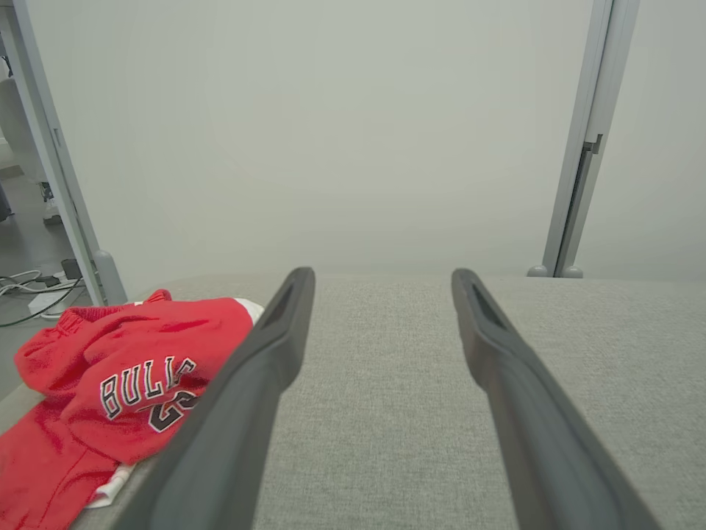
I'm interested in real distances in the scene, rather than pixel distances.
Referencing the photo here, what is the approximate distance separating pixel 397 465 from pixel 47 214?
2.169m

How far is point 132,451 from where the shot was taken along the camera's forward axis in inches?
9.08

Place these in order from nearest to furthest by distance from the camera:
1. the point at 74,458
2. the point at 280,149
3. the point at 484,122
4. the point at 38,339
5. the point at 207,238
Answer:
the point at 74,458 < the point at 38,339 < the point at 484,122 < the point at 280,149 < the point at 207,238

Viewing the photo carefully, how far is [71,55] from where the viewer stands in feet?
2.202

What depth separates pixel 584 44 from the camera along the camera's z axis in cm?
51.9

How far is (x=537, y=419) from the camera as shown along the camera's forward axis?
59 mm

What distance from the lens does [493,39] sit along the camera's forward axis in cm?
54.1

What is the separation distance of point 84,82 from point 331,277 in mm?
633

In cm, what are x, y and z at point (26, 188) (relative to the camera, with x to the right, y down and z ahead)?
(-189.3, -44.9, 221.7)

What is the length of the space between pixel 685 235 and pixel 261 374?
2.848 ft

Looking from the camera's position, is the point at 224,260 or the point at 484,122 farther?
the point at 224,260

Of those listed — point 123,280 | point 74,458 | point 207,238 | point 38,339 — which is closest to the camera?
point 74,458

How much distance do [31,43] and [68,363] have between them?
733 millimetres

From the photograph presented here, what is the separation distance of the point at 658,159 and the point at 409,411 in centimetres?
66.7

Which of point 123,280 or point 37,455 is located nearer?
point 37,455

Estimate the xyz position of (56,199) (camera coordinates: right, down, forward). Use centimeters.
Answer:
(-66.7, -14.8, 86.3)

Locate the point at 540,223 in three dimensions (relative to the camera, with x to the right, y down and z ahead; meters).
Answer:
(0.367, -0.081, 0.663)

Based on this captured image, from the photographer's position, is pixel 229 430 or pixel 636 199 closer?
pixel 229 430

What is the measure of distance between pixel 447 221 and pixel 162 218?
0.597m

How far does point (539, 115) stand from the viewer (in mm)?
578

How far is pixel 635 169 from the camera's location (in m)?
0.588

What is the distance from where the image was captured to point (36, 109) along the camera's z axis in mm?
758

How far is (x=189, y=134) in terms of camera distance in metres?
0.702
